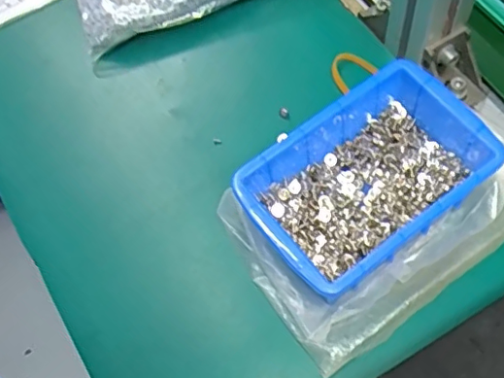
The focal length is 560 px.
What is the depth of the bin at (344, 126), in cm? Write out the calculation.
Opposite edges: (272, 247), (460, 100)
Physical size ~ 15.3 cm
Size in the image = sqrt((460 - 272)**2 + (247 - 100)**2) = 239 px
Depth = focal length * physical size / size in the image = 560 * 15.3 / 239 = 35.8 cm
